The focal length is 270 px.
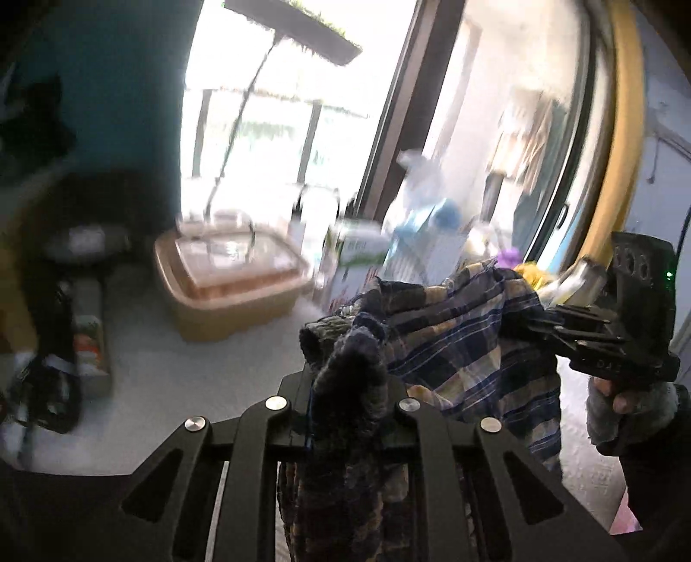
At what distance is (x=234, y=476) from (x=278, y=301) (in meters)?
0.236

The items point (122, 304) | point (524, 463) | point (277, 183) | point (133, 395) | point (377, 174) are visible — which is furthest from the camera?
point (277, 183)

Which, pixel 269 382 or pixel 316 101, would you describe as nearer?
pixel 269 382

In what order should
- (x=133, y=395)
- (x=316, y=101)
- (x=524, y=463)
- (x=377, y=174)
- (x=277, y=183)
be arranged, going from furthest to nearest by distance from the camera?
(x=277, y=183)
(x=316, y=101)
(x=377, y=174)
(x=133, y=395)
(x=524, y=463)

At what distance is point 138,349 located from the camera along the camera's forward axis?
191 millimetres

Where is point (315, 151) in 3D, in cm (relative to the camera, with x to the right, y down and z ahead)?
(-20.3, -101.0, 180.4)

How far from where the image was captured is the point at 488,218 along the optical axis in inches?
71.58

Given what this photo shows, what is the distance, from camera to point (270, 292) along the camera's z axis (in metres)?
0.249

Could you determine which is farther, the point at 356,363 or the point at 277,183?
the point at 277,183

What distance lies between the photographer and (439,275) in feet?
1.405

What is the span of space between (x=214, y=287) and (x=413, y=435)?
0.665ft

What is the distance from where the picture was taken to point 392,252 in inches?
16.90

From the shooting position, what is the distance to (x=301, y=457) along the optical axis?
0.199 feet

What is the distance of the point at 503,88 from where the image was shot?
1.334 meters

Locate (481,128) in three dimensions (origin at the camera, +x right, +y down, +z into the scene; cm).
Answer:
(111.6, -127.8, 165.4)

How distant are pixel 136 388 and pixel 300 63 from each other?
1.981 m

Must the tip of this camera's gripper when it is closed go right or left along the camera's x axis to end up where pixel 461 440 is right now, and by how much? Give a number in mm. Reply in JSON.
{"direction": "right", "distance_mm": 35}

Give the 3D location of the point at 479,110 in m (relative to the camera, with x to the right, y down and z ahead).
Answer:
(1.115, -1.435, 1.609)

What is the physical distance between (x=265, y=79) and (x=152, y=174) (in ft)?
5.560

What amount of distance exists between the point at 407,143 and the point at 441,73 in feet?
0.542

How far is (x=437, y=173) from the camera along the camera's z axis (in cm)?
43.5

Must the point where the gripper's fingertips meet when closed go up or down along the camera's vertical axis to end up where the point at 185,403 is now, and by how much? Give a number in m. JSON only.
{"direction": "down", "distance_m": 0.059}

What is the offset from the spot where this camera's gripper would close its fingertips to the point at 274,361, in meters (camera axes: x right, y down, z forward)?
(-0.066, 0.037, 0.112)

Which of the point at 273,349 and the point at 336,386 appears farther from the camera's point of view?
the point at 273,349

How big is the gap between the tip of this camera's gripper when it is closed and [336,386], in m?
0.055

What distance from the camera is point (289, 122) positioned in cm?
157.8

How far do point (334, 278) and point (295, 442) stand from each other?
24.8cm
